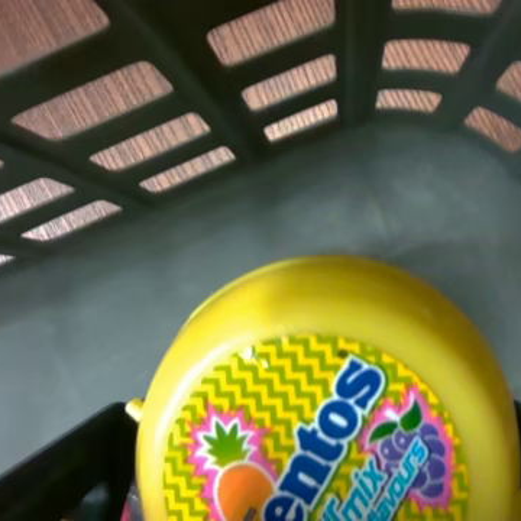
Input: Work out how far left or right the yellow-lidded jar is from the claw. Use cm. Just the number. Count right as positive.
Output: +0.2
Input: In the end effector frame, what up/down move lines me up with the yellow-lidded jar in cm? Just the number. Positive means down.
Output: -2.9
